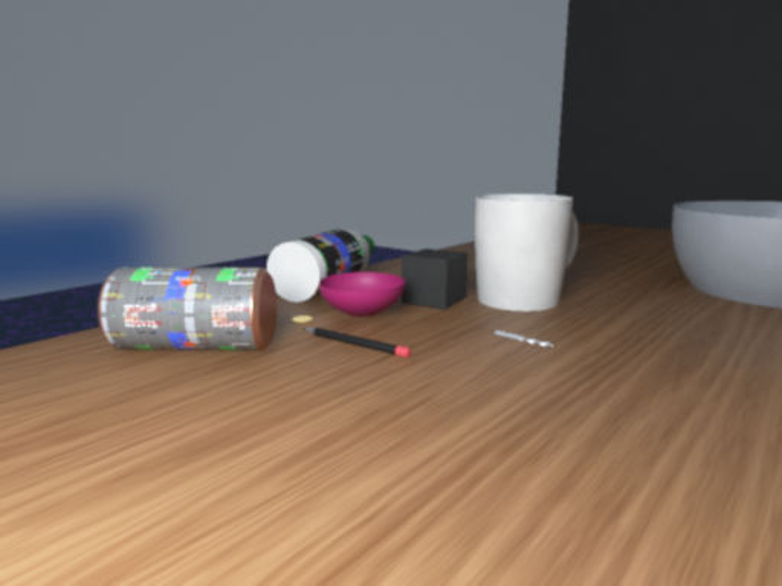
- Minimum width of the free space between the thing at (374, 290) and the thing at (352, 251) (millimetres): 13mm
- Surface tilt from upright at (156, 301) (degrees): 26 degrees
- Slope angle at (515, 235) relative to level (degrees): 88 degrees
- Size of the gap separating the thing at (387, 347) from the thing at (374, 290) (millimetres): 40mm
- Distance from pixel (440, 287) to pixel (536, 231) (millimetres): 107mm
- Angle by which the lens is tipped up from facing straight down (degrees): 76 degrees
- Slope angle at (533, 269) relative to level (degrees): 86 degrees
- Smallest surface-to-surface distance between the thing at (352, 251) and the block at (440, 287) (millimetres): 78mm
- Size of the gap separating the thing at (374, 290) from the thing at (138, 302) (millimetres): 58mm
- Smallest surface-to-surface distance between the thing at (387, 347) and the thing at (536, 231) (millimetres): 163mm
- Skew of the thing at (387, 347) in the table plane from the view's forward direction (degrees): 56 degrees
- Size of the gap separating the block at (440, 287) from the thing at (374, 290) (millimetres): 9mm
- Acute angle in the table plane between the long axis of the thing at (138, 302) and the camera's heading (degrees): 88 degrees
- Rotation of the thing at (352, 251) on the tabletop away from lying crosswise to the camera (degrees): 68 degrees
